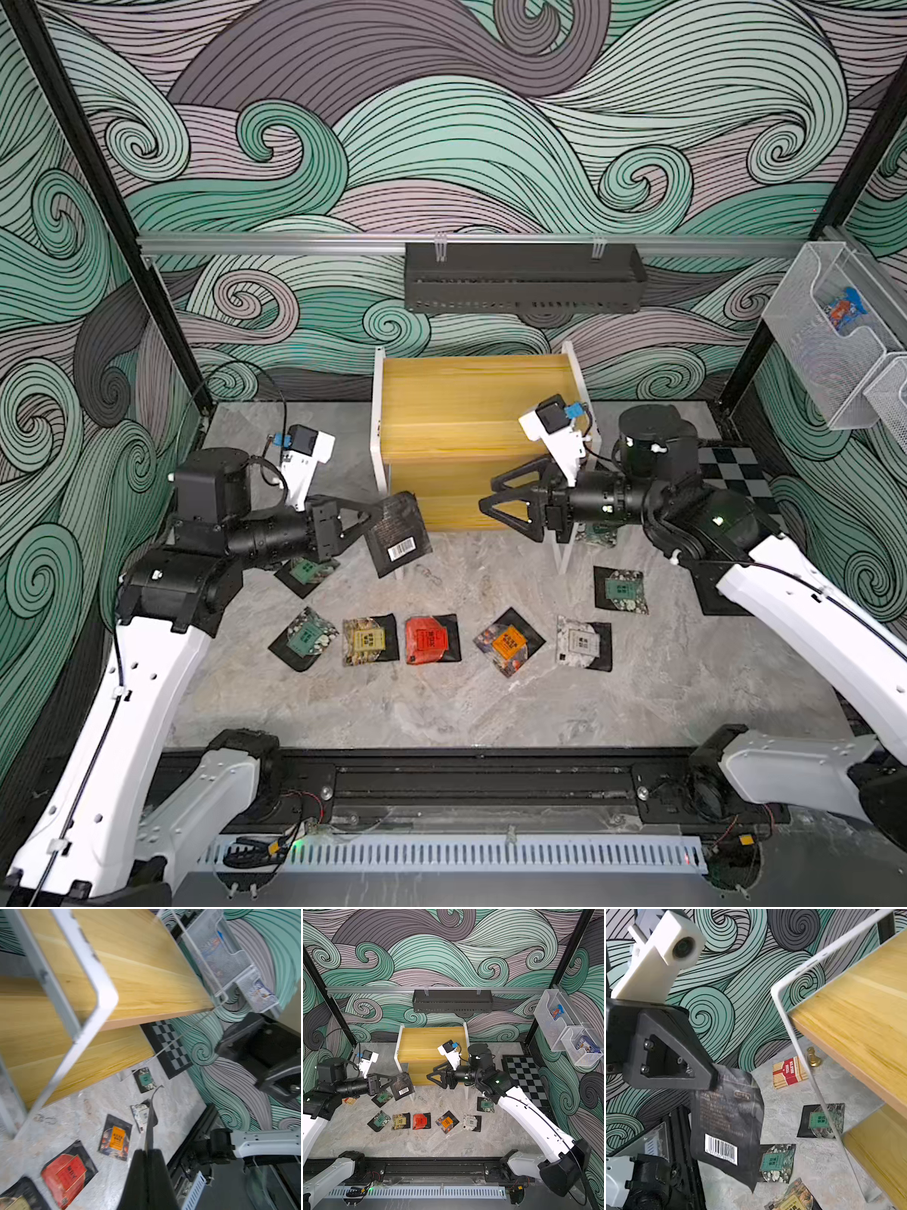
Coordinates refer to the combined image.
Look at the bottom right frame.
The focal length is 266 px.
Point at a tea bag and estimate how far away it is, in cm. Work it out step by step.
Position in the image: (726, 1130)
Edges: (723, 1171), (729, 1069)
Span in the image = √((729 − 723)² + (1171 − 1069)²) = 102 px
Real span ≈ 8.6 cm
Depth = focal length × real span / span in the image = 266 × 8.6 / 102 = 22.4 cm
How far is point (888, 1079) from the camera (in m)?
0.135
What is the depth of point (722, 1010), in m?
0.676
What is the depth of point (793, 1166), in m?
0.499
